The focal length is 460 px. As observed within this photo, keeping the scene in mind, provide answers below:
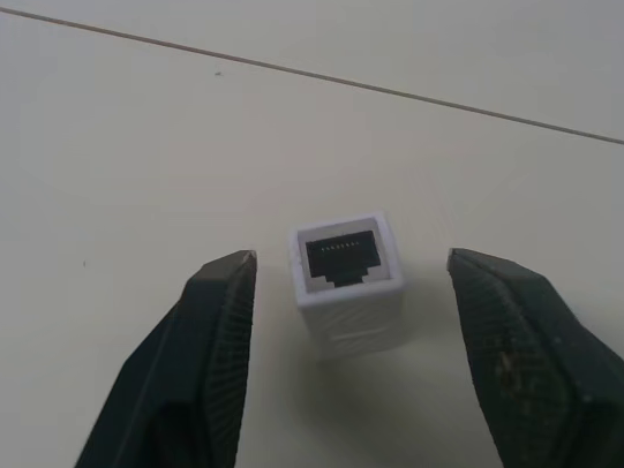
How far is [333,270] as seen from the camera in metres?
0.10

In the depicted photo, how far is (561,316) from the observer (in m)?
0.07

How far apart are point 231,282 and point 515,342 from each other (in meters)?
0.05

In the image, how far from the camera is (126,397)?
6.2 centimetres

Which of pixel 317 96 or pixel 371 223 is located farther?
pixel 317 96

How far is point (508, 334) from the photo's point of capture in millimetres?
71

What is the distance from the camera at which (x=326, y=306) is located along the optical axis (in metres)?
0.10

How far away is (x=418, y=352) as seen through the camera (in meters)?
0.11

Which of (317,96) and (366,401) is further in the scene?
(317,96)

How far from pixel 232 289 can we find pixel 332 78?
11.9cm

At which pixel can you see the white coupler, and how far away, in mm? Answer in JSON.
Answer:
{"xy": [346, 279], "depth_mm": 97}

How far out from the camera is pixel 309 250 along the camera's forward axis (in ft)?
0.34

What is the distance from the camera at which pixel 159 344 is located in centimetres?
6.7

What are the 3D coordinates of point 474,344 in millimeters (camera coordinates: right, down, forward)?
(33, 22, 91)

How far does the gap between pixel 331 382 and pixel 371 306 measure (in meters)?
0.03

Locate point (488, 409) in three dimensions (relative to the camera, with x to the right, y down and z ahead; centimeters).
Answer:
(3.1, 3.1, 8.0)

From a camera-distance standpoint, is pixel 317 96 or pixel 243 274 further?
pixel 317 96
